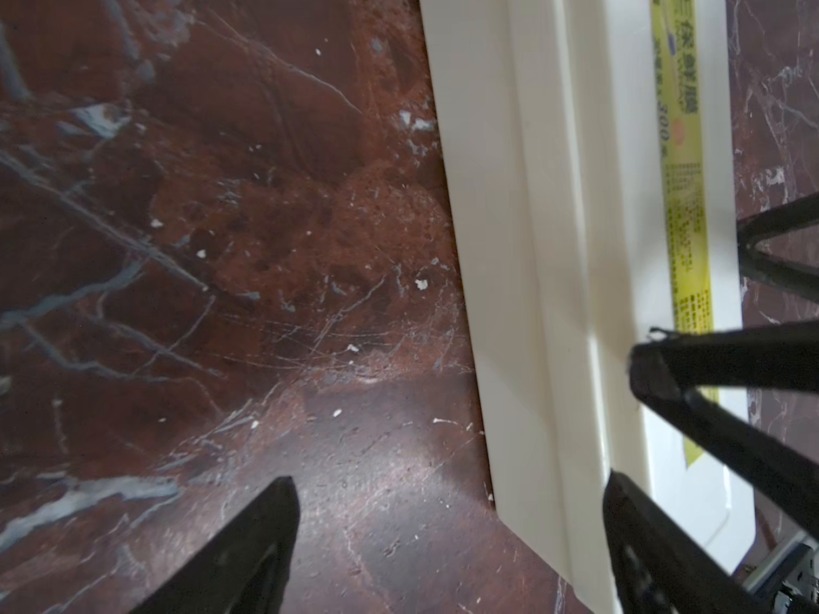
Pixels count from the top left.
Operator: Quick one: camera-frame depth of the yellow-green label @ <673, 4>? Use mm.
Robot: 115 mm
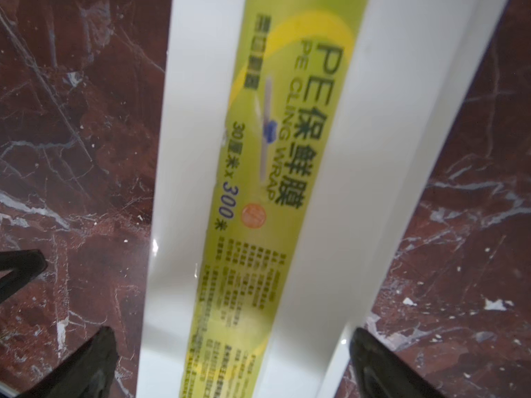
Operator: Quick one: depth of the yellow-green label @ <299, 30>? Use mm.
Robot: 66 mm
